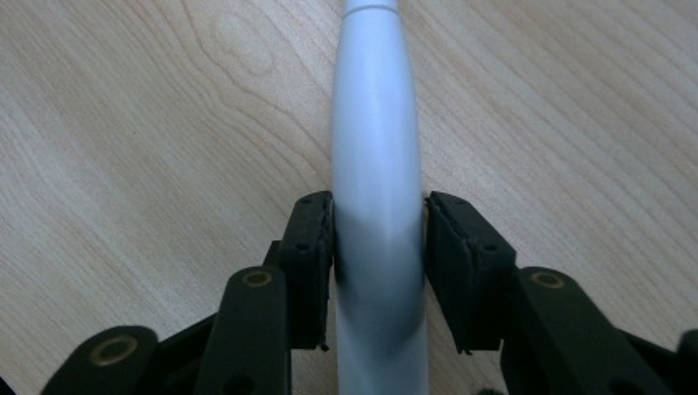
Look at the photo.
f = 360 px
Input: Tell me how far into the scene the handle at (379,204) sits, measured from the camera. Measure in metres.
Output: about 0.082 metres
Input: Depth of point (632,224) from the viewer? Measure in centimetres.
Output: about 11.2 centimetres
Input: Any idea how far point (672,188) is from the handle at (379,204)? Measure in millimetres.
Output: about 99 millimetres
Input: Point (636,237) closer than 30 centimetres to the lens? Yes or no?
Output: yes
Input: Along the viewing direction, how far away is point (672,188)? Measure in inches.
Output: about 4.4 inches
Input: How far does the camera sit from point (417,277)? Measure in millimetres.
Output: about 86 millimetres
